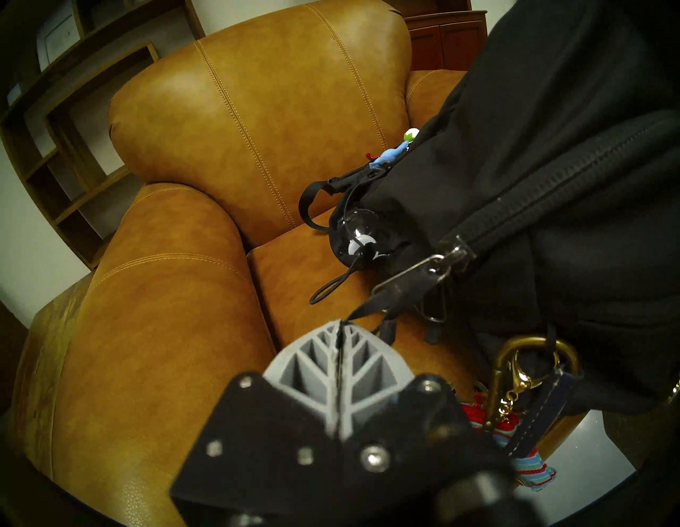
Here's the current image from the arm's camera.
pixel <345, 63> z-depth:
53.5 cm
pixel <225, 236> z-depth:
44.4 cm
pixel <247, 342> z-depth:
26.3 cm
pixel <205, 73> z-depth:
47.2 cm
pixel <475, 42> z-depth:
137.1 cm
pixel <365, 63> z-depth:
55.1 cm
